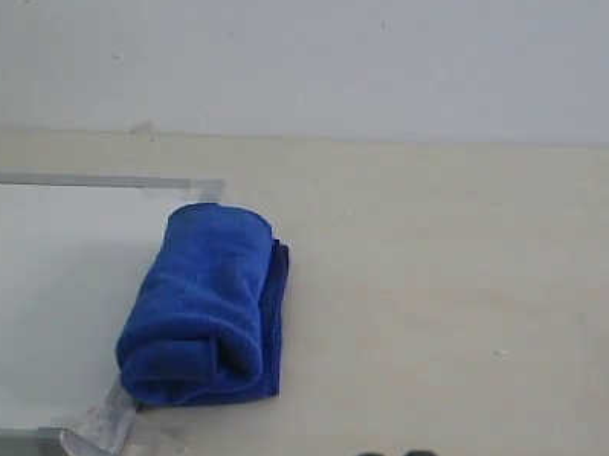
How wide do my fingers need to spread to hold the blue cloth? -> I'd put it at 79 mm.
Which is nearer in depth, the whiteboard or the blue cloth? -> The blue cloth is the nearer one.
